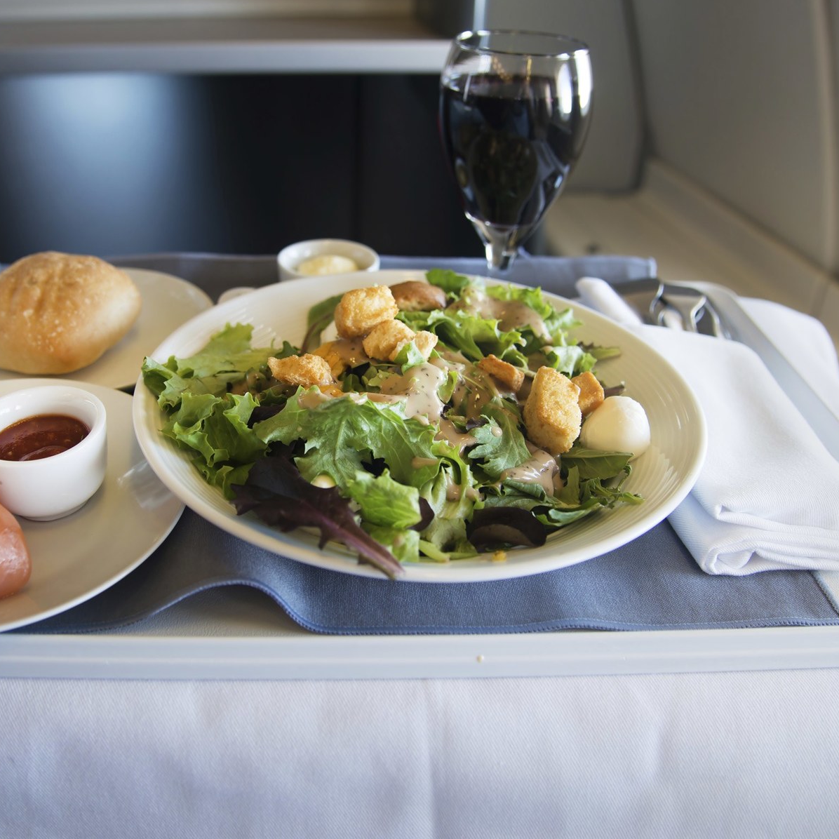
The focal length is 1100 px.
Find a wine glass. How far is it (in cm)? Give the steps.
Location: (513, 129)
Edges: (495, 272), (522, 32)
Size in the image = √((522 - 495)² + (272 - 32)²) = 242 px
Actual size ≈ 11.3 cm
Distance = focal length × actual size / size in the image = 1100 × 11.3 / 242 = 51.4 cm
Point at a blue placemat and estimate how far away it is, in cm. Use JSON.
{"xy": [459, 612], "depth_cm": 39.7}
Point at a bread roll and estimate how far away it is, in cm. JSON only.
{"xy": [50, 313], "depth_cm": 55.0}
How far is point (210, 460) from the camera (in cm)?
42.3
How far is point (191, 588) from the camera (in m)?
0.392
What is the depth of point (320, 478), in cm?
39.6
